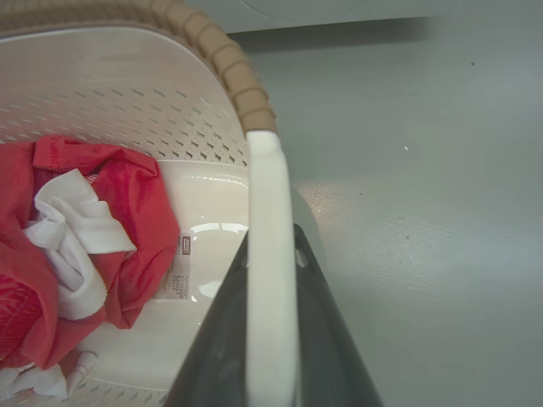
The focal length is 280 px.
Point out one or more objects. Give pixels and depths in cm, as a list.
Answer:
- single small label (180, 271): 22.4 cm

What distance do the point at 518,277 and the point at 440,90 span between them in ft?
0.488

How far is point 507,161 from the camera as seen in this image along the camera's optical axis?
193 millimetres

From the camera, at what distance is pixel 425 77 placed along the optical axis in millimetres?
217

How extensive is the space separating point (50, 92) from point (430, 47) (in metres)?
0.264

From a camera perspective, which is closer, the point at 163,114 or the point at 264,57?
the point at 163,114

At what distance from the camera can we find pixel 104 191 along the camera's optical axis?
195 millimetres

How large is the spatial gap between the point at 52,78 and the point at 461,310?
29.3 centimetres

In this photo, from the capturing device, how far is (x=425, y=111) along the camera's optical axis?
0.213 m

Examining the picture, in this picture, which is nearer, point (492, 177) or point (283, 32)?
point (492, 177)

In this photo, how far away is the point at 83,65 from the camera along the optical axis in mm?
148

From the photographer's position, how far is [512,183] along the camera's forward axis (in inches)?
7.49

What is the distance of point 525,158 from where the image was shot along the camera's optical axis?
0.191m

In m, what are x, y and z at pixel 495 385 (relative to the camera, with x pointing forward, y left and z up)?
(0.170, -0.154, -0.125)

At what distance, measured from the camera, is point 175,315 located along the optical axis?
0.717 ft

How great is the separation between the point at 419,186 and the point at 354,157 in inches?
2.07

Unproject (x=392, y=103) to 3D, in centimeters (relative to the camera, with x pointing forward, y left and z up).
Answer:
(21.9, -9.4, 7.8)
